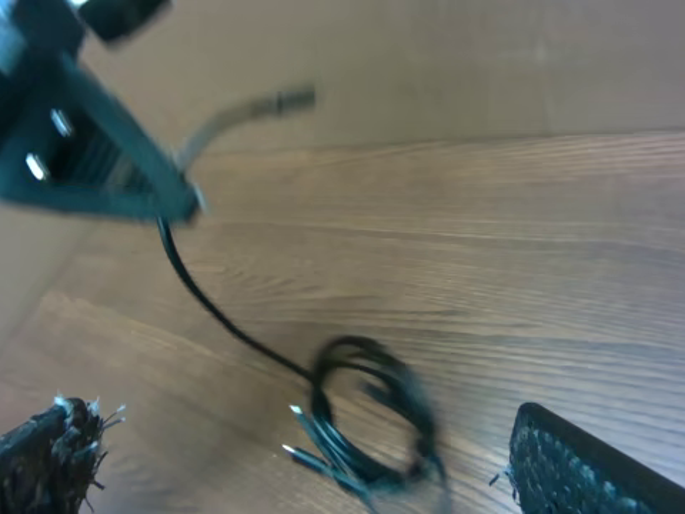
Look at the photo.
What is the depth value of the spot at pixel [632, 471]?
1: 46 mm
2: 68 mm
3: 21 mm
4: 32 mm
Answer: 2
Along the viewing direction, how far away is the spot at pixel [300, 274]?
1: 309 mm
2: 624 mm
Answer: 2
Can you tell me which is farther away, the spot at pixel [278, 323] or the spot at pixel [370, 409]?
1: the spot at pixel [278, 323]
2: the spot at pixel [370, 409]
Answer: 1
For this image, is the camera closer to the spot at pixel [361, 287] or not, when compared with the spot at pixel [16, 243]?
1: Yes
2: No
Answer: 1
